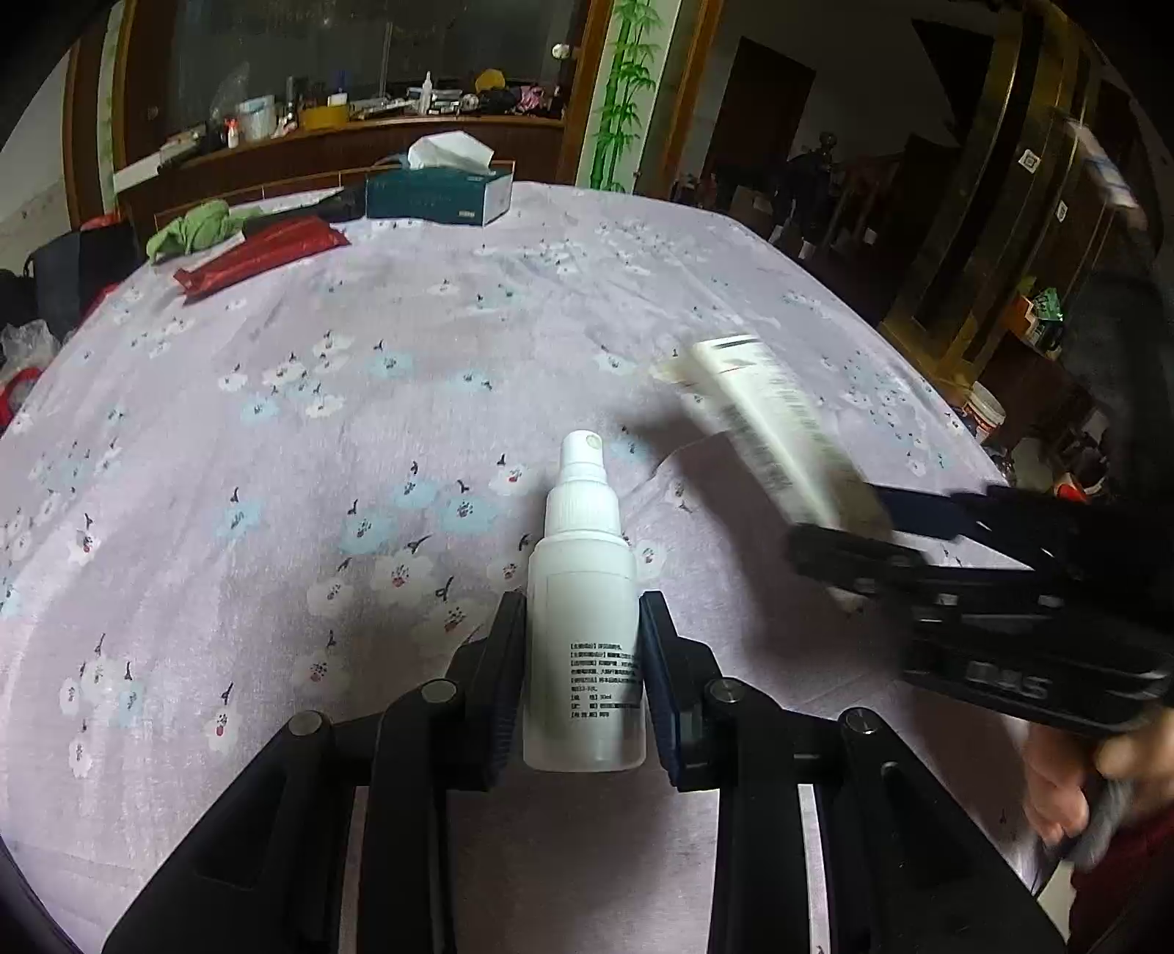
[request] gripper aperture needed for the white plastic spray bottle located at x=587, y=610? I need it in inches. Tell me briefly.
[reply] Something like 1.0 in.
